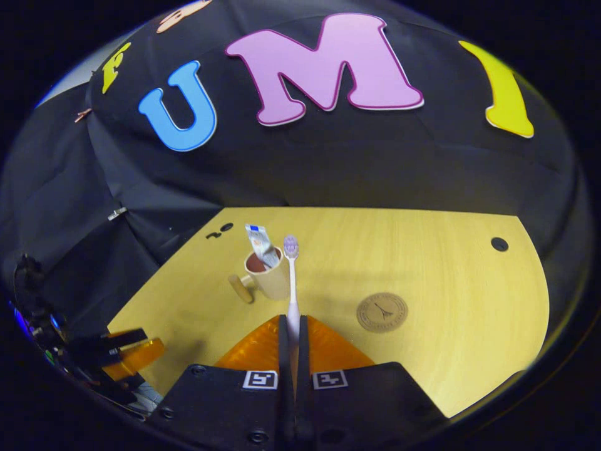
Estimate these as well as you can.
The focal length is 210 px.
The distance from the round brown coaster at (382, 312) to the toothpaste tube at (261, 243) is 259mm.
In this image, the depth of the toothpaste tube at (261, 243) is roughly 349mm.
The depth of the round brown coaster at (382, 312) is 306mm.
